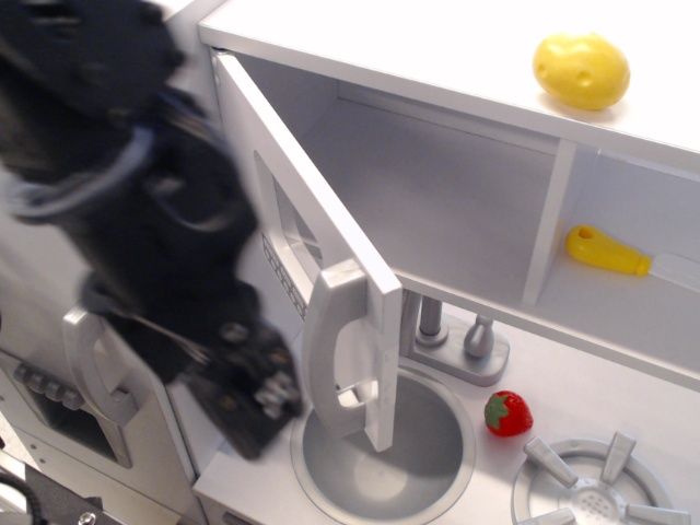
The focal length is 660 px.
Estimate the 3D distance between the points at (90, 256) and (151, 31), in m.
0.068
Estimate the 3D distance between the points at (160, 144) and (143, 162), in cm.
0.7
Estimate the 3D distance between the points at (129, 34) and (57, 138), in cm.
3.0
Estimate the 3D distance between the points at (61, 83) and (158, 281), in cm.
6.4
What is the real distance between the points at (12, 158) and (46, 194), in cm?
1.4
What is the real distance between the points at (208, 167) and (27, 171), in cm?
4.7
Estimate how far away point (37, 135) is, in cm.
15.3
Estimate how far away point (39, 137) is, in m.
0.154
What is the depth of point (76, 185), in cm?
16.3
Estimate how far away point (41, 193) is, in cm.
16.5
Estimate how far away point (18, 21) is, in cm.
13.6
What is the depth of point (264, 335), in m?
0.177
